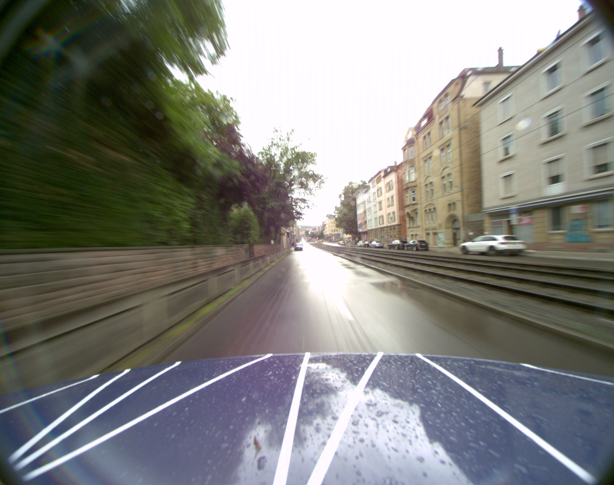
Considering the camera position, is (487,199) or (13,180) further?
(487,199)

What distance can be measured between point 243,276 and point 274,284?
140cm

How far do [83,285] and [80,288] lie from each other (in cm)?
10

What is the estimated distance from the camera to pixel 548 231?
1638 centimetres

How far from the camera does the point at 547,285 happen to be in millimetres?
6801

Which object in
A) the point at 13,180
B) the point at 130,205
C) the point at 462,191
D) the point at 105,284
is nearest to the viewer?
the point at 13,180

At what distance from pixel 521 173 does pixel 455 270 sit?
14918mm

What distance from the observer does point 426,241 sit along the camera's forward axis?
27.7 meters

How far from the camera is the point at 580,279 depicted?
7620 mm

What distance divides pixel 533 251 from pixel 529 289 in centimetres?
1588

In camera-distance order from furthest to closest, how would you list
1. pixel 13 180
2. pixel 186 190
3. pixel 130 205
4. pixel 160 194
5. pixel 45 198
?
pixel 186 190
pixel 160 194
pixel 130 205
pixel 45 198
pixel 13 180

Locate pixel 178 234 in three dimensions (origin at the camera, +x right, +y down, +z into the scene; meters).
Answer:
(-4.94, -0.39, 8.22)

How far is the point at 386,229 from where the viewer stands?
1878 inches

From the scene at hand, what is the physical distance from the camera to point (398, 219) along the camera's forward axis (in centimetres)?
4185

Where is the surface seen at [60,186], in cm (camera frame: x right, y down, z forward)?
(-478, -112, 415)

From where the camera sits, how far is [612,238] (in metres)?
13.0

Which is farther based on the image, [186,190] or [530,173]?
[530,173]

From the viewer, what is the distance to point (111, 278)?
4.89 m

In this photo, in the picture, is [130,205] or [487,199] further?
[487,199]

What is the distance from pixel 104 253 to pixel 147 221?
154 cm

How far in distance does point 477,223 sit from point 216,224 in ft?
90.2

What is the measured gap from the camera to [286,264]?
16.4 m

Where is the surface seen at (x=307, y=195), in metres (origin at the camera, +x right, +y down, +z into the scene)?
(-0.12, -7.13, 31.02)
